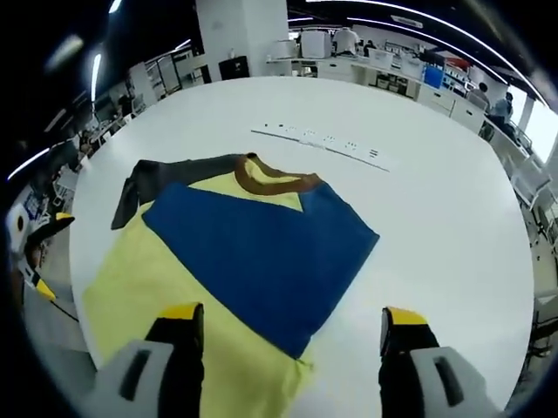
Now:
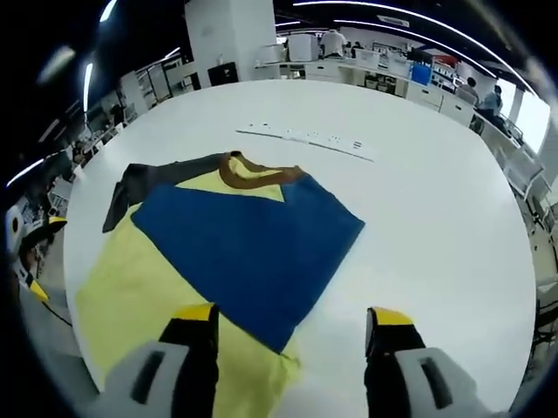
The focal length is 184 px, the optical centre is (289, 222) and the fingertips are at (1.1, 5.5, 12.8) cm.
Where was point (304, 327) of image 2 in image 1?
[320, 336]
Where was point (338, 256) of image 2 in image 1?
[354, 267]
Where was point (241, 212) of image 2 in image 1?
[257, 217]
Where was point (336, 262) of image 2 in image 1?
[353, 273]
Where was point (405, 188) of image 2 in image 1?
[418, 200]
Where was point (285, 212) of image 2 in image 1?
[303, 220]
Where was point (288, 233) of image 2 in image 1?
[306, 243]
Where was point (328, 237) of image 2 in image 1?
[344, 248]
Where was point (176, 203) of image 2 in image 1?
[189, 204]
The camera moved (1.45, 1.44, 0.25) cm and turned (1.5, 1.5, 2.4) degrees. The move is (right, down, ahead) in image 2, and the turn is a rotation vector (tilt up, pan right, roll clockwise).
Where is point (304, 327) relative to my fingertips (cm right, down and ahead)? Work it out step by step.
Match in image 1: (320, 336)
Lens distortion: too large to triangulate
Depth by eye ≈ 13.5 cm
Right of the camera ≈ 1.3 cm
Down from the camera ≈ 8.7 cm
From the fingertips = (right, down, depth) - fingertips = (1.3, 8.7, 13.5) - (1.1, 5.5, 12.8) = (0.2, 3.2, 0.7) cm
If I closed now, would that point be between the fingertips? no
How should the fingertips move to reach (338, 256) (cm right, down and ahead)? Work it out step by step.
Match in image 1: (354, 267)
Lens distortion: too large to triangulate
Depth by eye ≈ 16.4 cm
Right of the camera ≈ 4.6 cm
Down from the camera ≈ 3.1 cm
From the fingertips = (right, down, depth) - fingertips = (4.6, 3.1, 16.4) - (1.1, 5.5, 12.8) = (3.5, -2.4, 3.6) cm
If I closed now, would that point be between the fingertips? no
